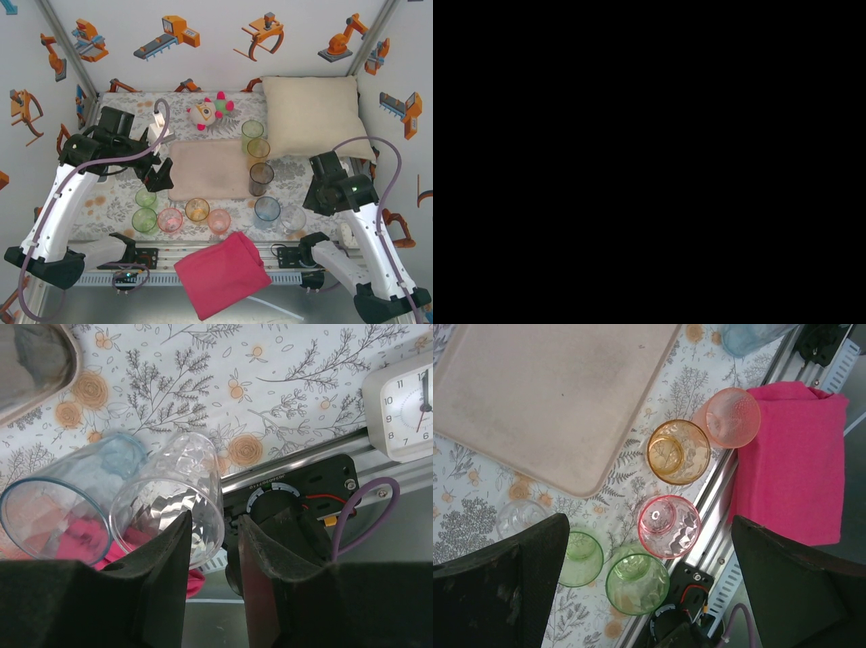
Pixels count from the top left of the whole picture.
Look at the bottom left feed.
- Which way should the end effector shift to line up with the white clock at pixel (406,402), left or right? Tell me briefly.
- The white clock at pixel (406,402)? right.
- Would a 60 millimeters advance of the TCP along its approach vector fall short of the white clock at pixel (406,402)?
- Yes.
